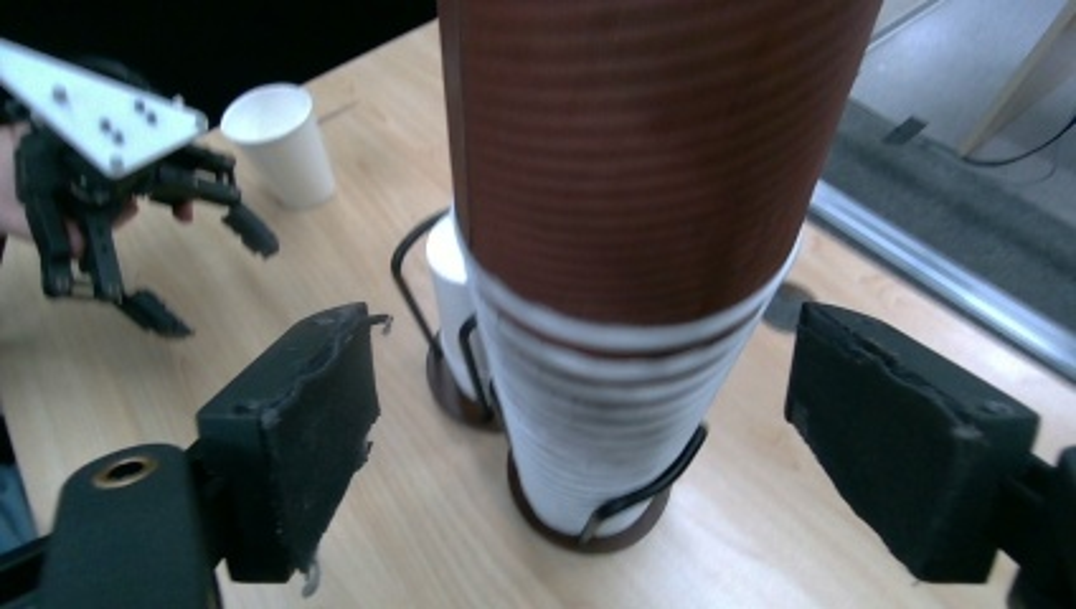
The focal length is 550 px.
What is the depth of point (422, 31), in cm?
68.3
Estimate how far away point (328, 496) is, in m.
0.077
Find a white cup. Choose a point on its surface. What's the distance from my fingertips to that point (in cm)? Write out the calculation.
Where the fingertips would meet: at (580, 336), depth ≈ 11.2 cm
White cup: at (270, 120), depth ≈ 49.5 cm
Ahead = object depth - fingertip depth = 49.5 - 11.2 = 38.3 cm
Right of the fingertips ≈ -24.9 cm
Down from the fingertips ≈ -17.2 cm
Distance = √(ahead² + right² + down²) = √(38.3² + (-24.9)² + (-17.2)²) = 48.8 cm
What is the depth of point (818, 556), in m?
0.334
